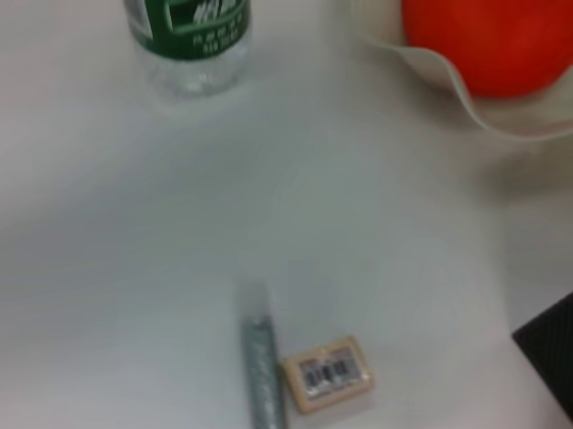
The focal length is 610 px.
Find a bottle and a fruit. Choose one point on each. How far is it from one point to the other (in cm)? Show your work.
Bottle: pixel (193, 41), depth ≈ 27.8 cm
Fruit: pixel (508, 46), depth ≈ 27.4 cm
Gap in the image plane ≈ 13.9 cm
Depth gap = 27.8 - 27.4 = 0.4 cm
Distance = √(gap in the image plane² + depth gap²) = √(13.9² + 0.4²) = 13.9 cm
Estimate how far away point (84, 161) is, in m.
0.300
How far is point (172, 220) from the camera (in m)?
0.288
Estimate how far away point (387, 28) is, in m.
0.294
